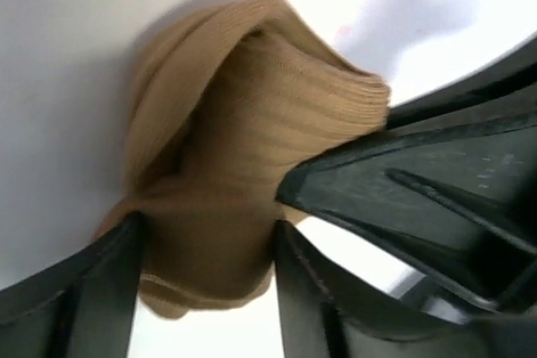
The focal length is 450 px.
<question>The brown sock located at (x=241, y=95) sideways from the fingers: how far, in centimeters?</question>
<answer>1.0 right</answer>
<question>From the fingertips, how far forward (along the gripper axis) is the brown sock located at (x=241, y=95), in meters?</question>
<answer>0.017</answer>
